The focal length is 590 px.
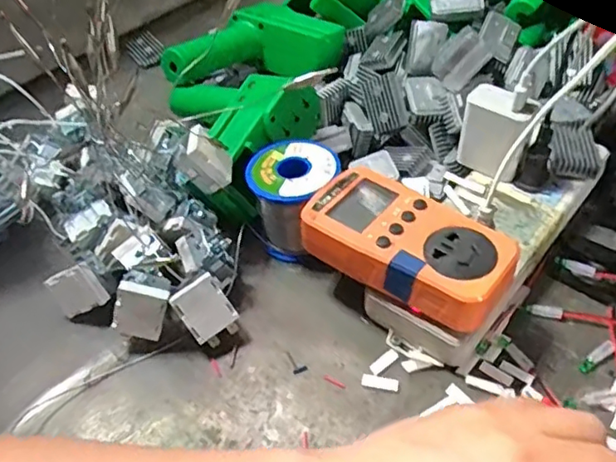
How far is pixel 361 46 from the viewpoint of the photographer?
58.2cm

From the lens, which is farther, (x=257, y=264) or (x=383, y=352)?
(x=257, y=264)

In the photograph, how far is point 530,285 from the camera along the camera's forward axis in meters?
0.401

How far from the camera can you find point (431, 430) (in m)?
0.213

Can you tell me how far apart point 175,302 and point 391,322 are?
5.36 inches

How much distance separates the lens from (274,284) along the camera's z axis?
1.394ft

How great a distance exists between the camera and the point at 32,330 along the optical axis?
41.1 centimetres

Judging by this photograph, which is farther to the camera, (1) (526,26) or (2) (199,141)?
(1) (526,26)

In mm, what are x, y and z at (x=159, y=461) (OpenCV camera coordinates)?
(-55, 86, 222)

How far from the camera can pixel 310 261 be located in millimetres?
429

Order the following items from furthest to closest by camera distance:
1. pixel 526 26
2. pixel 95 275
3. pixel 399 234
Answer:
1. pixel 526 26
2. pixel 95 275
3. pixel 399 234

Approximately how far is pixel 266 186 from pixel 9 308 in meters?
0.198

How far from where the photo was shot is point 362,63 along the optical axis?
54.9cm

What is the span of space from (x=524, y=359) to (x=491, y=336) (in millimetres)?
23

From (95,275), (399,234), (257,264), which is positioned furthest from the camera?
(257,264)

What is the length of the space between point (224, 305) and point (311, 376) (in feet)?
0.232

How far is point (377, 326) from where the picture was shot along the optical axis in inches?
15.11

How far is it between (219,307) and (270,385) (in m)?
0.058

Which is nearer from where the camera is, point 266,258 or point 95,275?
point 95,275

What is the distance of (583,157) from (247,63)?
33.2 cm

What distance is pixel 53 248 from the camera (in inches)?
17.64

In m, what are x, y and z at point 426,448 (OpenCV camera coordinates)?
(0.042, 0.077, 0.208)

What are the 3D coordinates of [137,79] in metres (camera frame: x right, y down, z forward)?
(-0.186, -0.166, 0.648)
